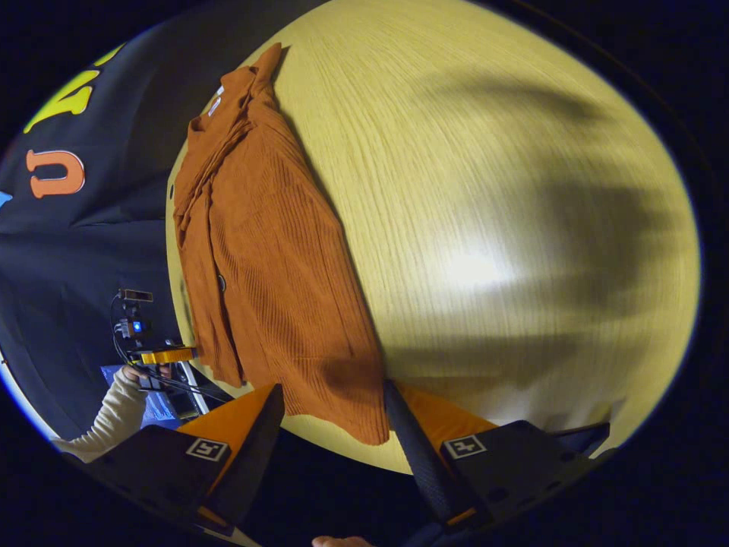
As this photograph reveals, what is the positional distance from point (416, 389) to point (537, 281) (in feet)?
0.30

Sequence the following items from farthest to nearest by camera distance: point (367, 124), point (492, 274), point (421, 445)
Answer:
point (367, 124), point (492, 274), point (421, 445)

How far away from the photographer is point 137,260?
2.476 ft

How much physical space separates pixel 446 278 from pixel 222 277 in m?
0.27

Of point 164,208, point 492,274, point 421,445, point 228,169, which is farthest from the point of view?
point 164,208

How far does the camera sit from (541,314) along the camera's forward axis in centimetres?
8.6

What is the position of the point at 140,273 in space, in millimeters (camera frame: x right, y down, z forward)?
(-1111, -8, 834)

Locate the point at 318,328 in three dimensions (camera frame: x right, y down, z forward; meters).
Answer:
(-0.031, 0.043, 0.160)

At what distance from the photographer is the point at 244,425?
3.17 inches

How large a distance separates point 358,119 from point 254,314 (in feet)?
0.64

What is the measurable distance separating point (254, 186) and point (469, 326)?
0.22 metres

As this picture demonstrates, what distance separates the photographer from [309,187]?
0.498 feet

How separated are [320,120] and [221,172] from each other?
0.619ft

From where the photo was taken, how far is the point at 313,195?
0.15 meters

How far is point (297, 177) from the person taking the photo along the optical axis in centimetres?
15.9

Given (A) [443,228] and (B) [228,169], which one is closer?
(A) [443,228]

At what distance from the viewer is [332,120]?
0.483ft

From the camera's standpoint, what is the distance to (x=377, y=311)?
13.9cm

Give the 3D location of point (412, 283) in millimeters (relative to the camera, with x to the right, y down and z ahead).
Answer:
(25, 6, 125)

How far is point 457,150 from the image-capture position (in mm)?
101

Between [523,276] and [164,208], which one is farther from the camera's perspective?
[164,208]

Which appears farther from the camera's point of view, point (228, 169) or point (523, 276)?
point (228, 169)

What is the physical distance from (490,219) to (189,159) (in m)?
0.56
